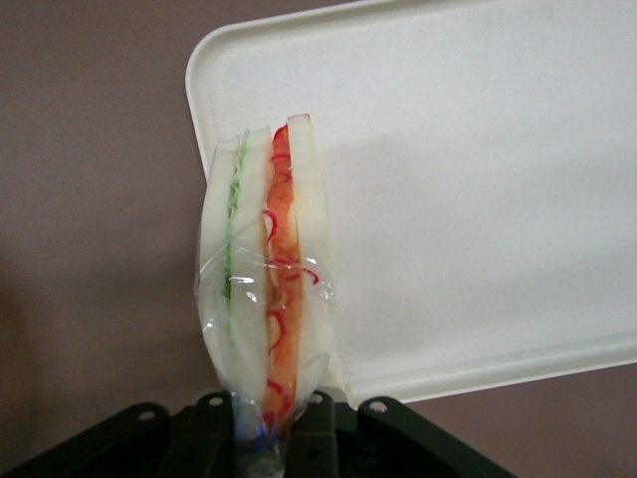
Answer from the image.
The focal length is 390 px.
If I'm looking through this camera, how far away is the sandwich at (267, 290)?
Approx. 13.1 cm.
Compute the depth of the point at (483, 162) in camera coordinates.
Approx. 25.8 cm.
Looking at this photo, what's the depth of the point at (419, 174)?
Approx. 25.9 cm.
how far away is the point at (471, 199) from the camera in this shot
Approx. 26.3 cm.
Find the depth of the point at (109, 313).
Approx. 27.8 cm.
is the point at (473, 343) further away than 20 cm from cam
Yes.
